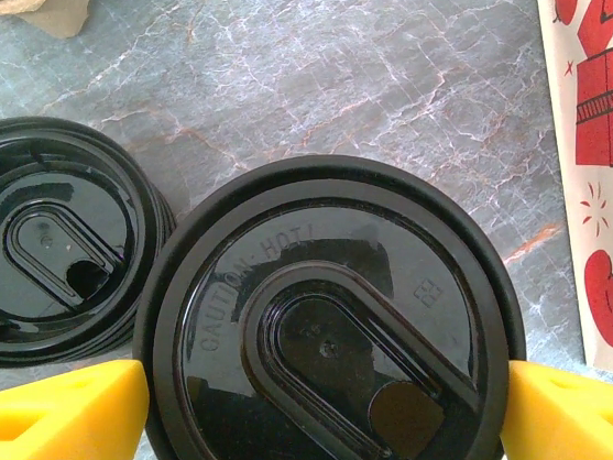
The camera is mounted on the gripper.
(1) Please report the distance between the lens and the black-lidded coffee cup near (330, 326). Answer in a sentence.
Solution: In this image, the depth of the black-lidded coffee cup near (330, 326) is roughly 3.6 inches.
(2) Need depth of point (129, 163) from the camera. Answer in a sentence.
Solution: The distance between the lens and point (129, 163) is 6.5 inches.
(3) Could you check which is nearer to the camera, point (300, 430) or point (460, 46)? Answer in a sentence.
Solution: Weighing point (300, 430) against point (460, 46) for camera distance, the nearer is point (300, 430).
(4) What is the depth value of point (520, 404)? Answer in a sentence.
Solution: Judging by eye, point (520, 404) is 3.3 inches from the camera.
